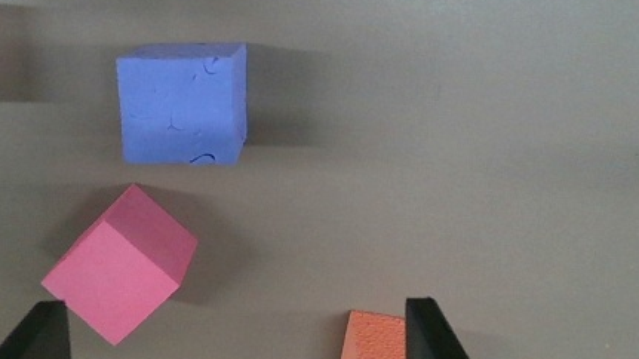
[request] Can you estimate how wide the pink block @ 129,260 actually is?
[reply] 3.1 inches
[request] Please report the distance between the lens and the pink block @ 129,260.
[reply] 12.9 inches
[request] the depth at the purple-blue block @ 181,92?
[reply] 12.0 inches
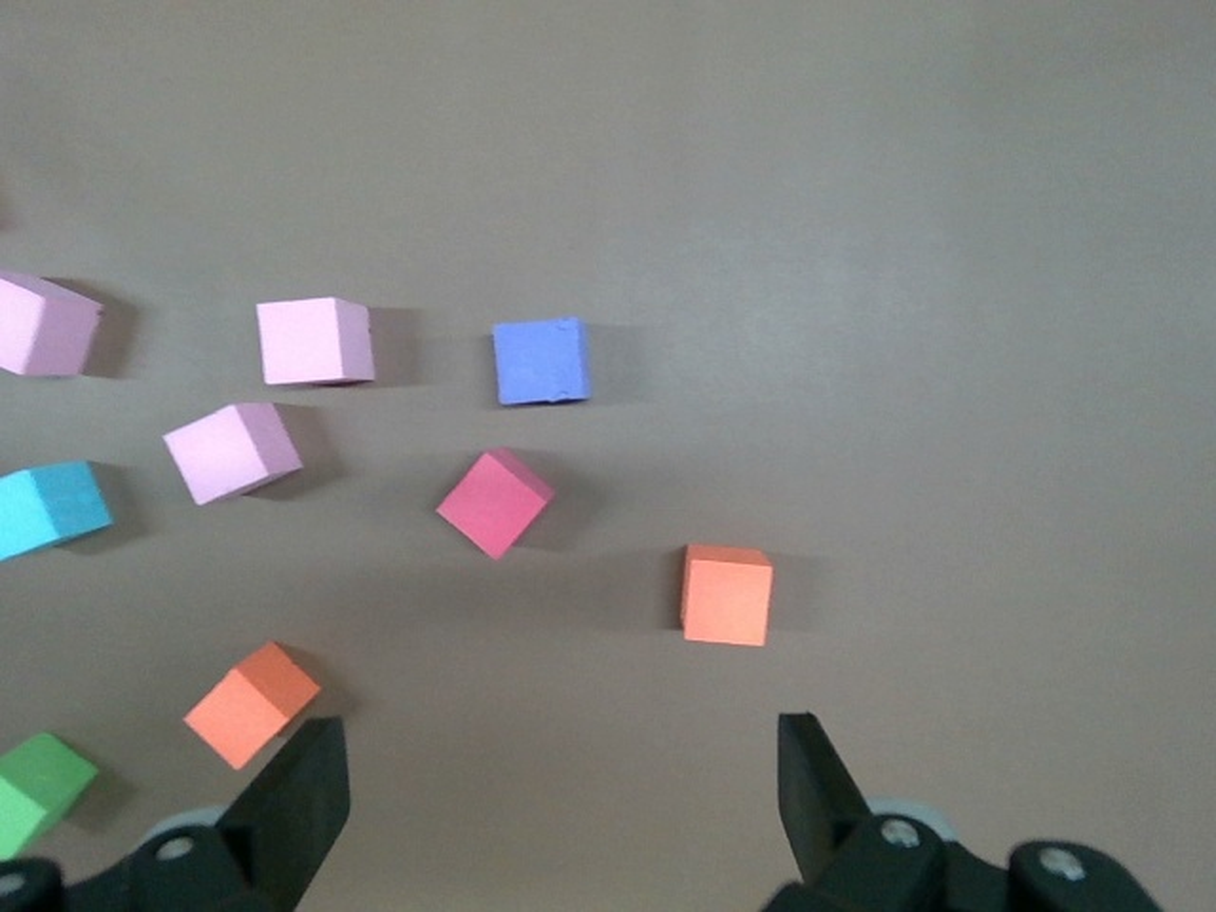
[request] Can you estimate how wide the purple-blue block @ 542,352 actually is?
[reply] 2.6 inches
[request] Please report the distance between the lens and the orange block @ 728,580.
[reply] 21.4 inches
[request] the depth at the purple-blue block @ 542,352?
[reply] 21.0 inches
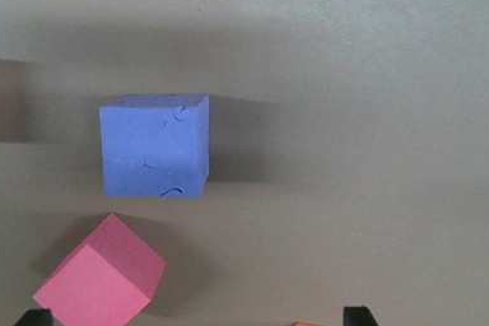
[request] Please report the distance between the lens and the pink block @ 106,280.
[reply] 13.1 inches
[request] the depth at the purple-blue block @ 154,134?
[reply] 12.1 inches
